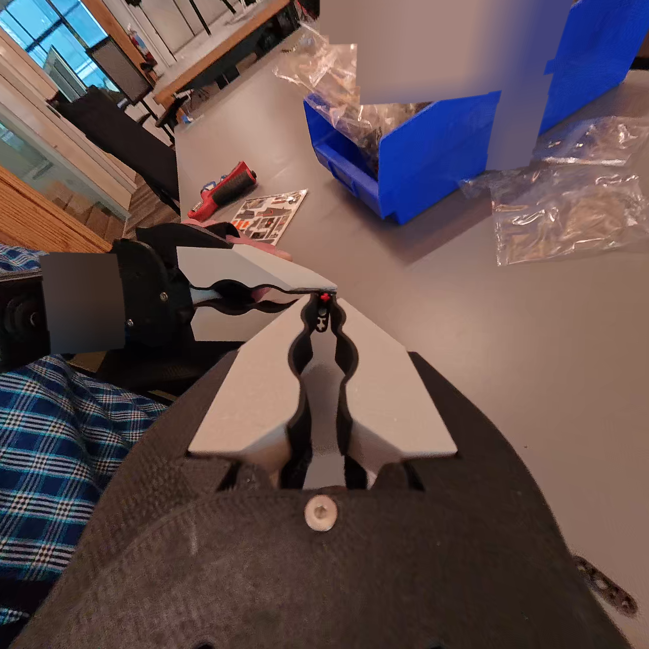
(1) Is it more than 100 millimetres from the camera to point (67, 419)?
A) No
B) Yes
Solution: B
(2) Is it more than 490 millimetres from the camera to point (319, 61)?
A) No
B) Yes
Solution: A
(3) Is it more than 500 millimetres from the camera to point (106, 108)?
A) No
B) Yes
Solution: B
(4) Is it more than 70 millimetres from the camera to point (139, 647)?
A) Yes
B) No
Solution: B
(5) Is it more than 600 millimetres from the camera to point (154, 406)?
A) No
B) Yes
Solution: A
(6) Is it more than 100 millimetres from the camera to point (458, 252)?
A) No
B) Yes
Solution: B
